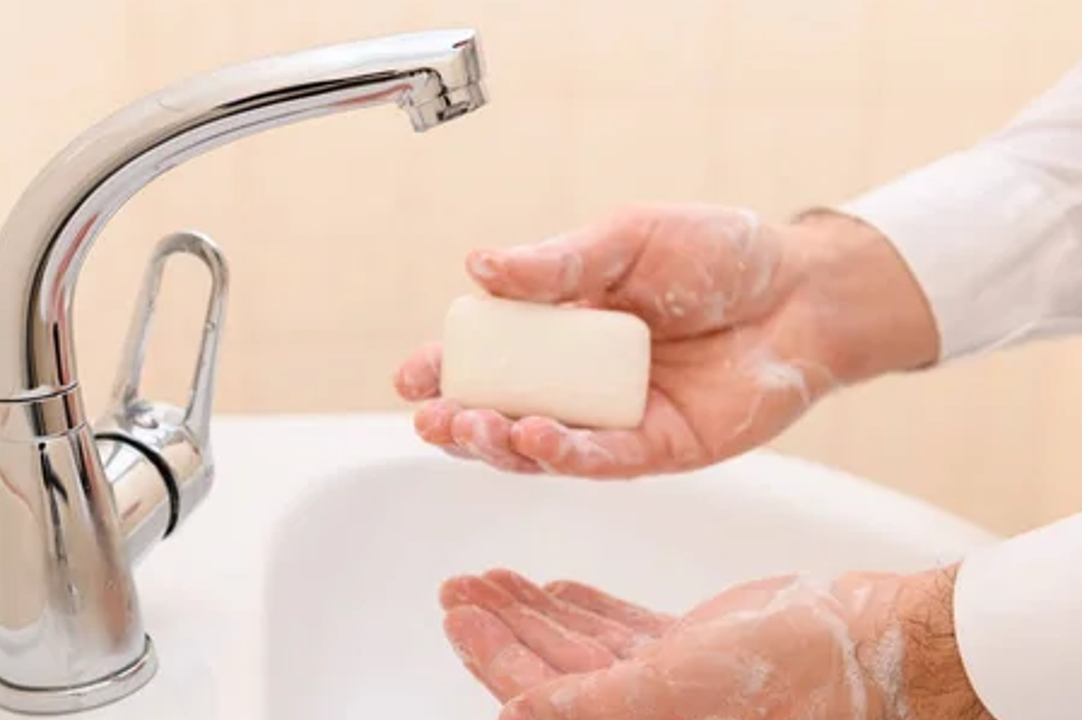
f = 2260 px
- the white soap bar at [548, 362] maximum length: 7 centimeters
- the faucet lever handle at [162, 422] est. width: 3 centimeters
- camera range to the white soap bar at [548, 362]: 82 centimeters
